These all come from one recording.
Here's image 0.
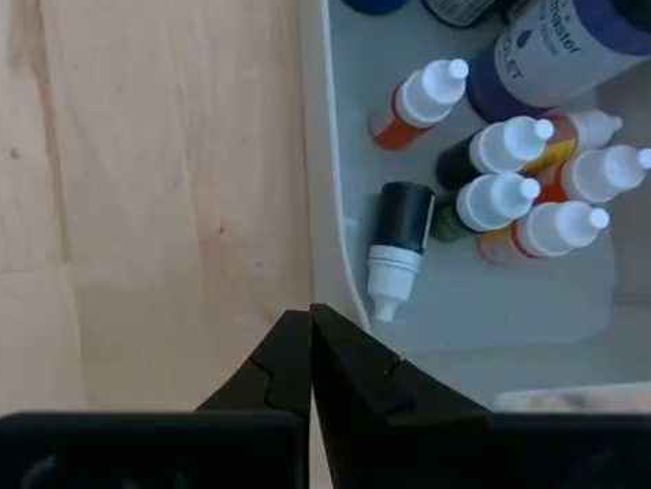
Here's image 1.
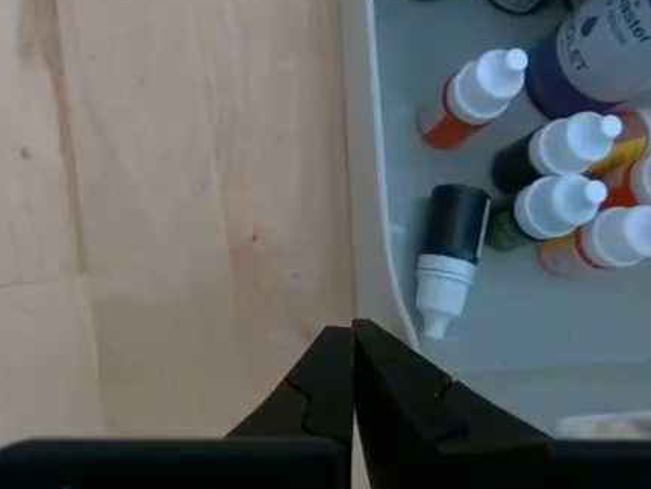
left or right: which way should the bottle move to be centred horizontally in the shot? Left.
